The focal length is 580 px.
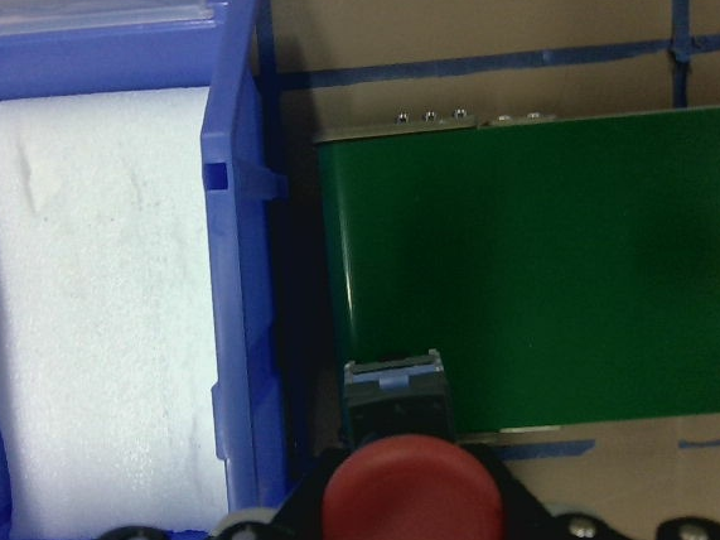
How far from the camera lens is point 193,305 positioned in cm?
33.7

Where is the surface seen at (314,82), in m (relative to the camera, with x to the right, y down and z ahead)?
(-0.027, -0.113, 0.351)

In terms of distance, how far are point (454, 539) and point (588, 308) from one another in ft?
0.647

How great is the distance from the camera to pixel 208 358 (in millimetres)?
340

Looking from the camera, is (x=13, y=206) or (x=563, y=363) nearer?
(x=563, y=363)

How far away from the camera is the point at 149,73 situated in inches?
12.44

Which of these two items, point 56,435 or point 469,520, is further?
point 56,435

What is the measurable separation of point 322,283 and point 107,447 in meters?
0.160

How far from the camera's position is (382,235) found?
0.948 feet

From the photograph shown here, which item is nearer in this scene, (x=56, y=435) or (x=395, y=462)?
(x=395, y=462)

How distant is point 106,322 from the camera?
34.0cm

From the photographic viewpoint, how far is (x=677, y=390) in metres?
0.293

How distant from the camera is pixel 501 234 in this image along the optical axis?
28.8 cm

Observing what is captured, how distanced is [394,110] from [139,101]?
0.480 feet

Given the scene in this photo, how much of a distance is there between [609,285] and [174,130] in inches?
9.69

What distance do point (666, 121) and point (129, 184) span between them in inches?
11.17

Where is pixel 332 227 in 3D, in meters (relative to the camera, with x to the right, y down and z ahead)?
(-0.014, -0.021, 0.292)

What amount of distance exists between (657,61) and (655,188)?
0.353 ft

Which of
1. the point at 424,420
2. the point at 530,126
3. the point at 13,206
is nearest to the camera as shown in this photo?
the point at 424,420

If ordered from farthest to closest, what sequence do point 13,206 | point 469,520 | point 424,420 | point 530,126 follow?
point 13,206 > point 530,126 > point 424,420 > point 469,520

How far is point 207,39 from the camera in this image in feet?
0.962

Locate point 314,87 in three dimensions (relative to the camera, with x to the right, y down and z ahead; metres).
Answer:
(-0.027, -0.110, 0.352)

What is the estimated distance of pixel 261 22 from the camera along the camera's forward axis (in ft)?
1.142
